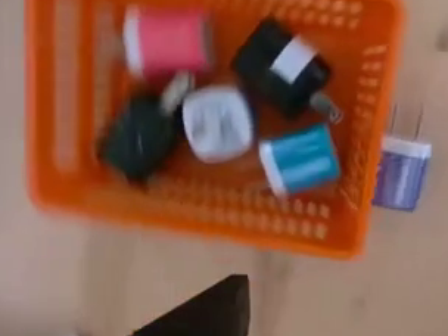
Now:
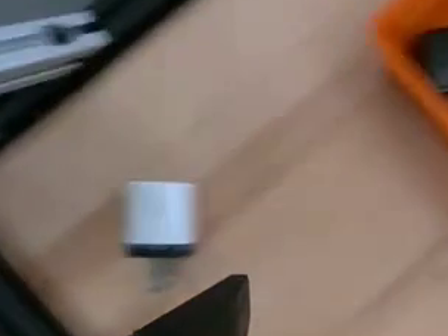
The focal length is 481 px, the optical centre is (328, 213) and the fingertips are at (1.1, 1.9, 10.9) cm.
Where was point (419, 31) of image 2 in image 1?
[94, 151]
